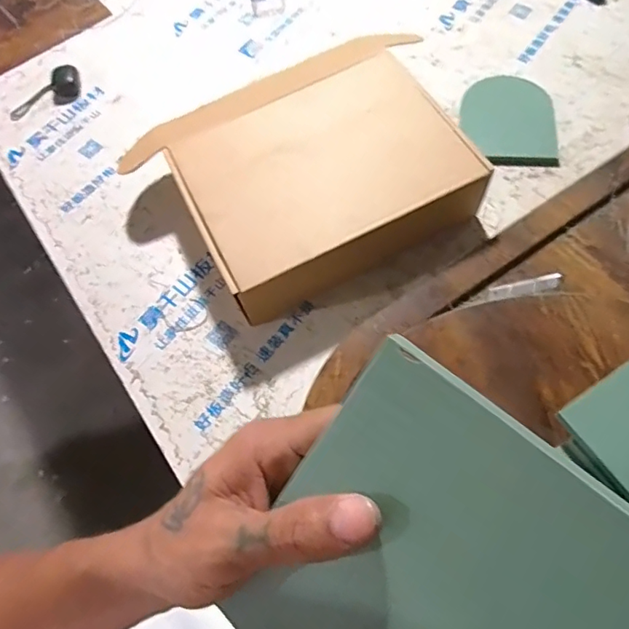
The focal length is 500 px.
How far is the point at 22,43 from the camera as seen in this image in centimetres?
102.0

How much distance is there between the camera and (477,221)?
748 millimetres

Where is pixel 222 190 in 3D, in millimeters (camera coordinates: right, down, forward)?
(-125, -169, 684)

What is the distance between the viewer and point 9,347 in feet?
5.87

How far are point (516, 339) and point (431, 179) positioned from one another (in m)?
0.24

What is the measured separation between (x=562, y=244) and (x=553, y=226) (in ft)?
0.09

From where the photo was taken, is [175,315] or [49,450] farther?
[49,450]

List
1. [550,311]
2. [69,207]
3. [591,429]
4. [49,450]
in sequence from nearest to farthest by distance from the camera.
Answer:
1. [591,429]
2. [550,311]
3. [69,207]
4. [49,450]

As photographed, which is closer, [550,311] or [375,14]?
[550,311]

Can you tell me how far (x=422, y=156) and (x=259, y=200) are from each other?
0.23m

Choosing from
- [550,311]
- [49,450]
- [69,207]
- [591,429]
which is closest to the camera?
[591,429]

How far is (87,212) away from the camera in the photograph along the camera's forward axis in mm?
834

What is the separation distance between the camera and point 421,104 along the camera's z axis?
0.72 metres

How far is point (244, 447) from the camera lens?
8.61 inches

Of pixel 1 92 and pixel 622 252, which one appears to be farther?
pixel 1 92

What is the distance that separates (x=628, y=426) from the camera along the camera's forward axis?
1.410ft

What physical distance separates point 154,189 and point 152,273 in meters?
0.17

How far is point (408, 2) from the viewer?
3.188 feet

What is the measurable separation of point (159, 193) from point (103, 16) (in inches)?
19.62

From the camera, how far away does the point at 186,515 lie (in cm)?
20.8

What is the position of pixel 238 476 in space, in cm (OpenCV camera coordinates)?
(-3.2, 6.9, 21.3)

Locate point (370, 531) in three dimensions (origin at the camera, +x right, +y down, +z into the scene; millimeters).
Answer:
(20, 78, 181)

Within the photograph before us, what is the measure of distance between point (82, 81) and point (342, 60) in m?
0.51
